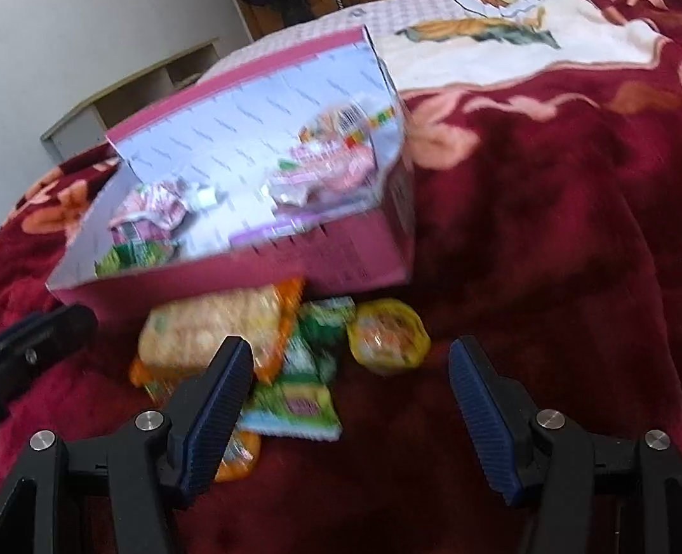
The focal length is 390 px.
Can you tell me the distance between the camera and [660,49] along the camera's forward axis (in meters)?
0.246

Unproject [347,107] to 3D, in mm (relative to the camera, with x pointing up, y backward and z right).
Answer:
(104, -224, 4)

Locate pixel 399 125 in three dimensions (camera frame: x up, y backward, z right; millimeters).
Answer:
(79, -194, 31)

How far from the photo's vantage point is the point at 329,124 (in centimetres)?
23.7

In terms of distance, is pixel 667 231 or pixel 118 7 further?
pixel 118 7

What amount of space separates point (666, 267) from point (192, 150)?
369mm

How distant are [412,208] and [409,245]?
2.1 centimetres

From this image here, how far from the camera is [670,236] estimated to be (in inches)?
5.37

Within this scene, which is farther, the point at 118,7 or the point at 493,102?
the point at 118,7

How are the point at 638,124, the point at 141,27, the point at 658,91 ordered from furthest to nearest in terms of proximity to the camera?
1. the point at 141,27
2. the point at 658,91
3. the point at 638,124

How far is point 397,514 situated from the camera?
12.4 cm

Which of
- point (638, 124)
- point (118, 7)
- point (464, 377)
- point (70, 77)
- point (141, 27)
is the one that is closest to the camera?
point (464, 377)

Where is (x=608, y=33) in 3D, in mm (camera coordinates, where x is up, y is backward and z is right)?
(320, -359, 362)

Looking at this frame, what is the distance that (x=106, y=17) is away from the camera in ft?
5.076

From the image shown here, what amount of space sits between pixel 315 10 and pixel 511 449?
11.560 ft

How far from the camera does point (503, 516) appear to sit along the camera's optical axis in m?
0.104

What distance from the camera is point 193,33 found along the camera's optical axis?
2293 mm

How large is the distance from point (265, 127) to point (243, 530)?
0.292 meters

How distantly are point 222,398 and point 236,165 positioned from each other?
29.2 centimetres

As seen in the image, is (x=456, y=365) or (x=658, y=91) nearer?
(x=456, y=365)

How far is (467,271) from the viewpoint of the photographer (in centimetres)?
18.5

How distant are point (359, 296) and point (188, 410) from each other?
0.428ft

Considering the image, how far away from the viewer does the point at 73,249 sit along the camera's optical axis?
0.918 ft
